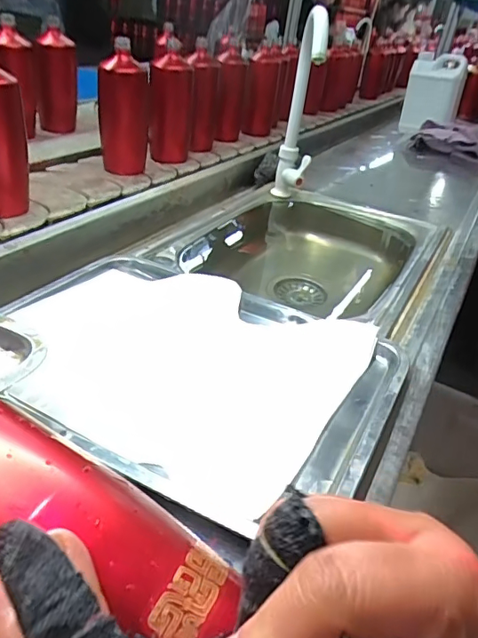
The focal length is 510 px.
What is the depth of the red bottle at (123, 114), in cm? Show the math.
Edge pixels: (123, 36), (123, 175)
Physical span ~ 25.0 cm
Apparent span = 175 - 36 = 139 px
Depth = focal length * physical span / apparent span = 510 * 25.0 / 139 = 91.7 cm
